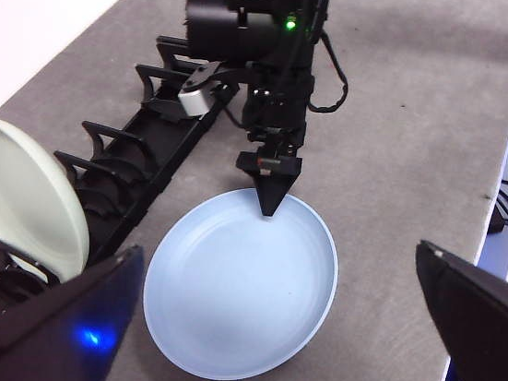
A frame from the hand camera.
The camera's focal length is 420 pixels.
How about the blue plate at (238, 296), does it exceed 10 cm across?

yes

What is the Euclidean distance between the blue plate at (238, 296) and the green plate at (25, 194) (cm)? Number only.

26

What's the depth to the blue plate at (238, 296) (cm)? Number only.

43

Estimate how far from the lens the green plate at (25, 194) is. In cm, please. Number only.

46

